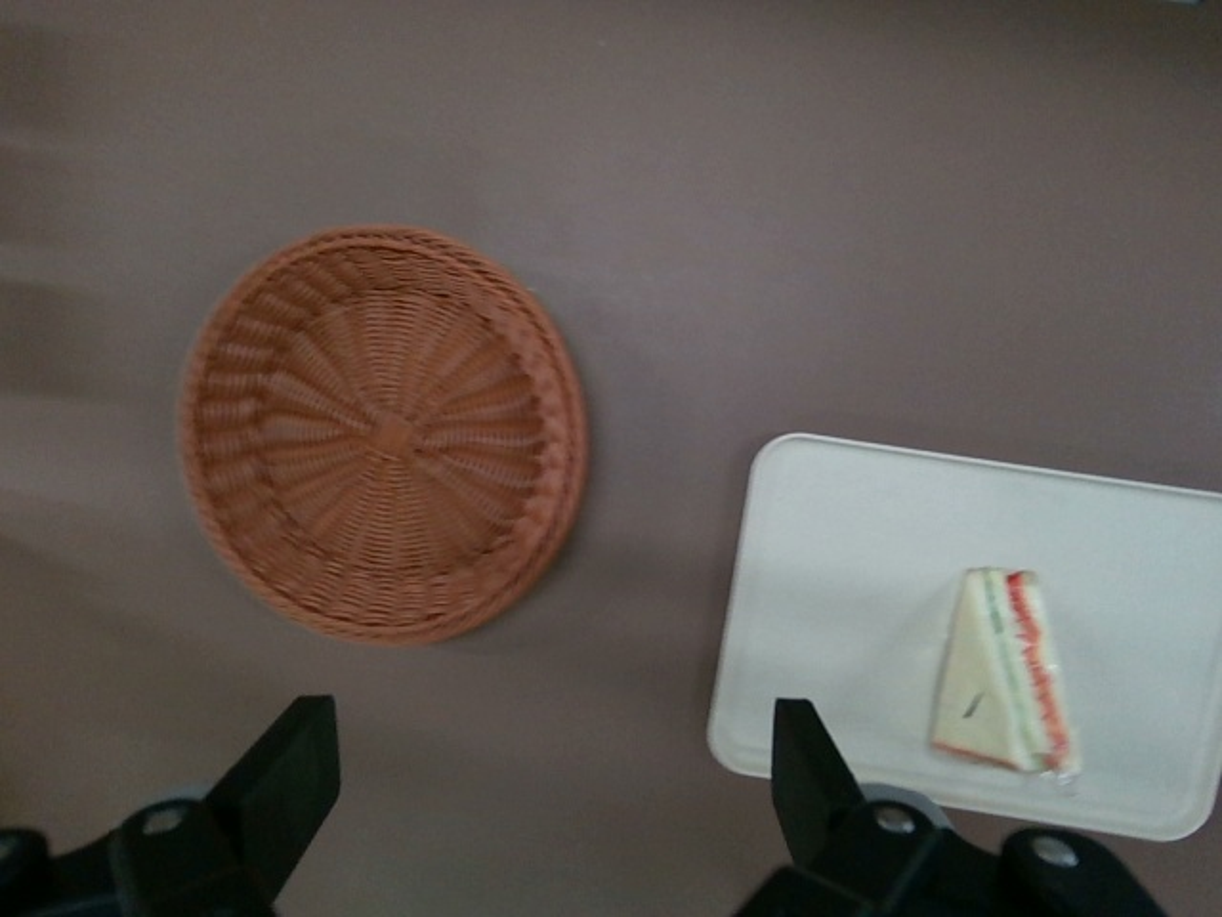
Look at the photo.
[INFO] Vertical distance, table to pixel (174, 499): 0.0 centimetres
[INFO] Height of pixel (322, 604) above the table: 4.1 centimetres
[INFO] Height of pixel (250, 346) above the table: 3.2 centimetres
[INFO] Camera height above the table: 55.6 centimetres
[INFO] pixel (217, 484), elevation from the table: 3.9 centimetres
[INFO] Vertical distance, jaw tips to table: 39.9 centimetres
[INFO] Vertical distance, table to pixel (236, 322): 4.6 centimetres
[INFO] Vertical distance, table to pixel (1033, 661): 3.0 centimetres
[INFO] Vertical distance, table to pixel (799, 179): 0.0 centimetres
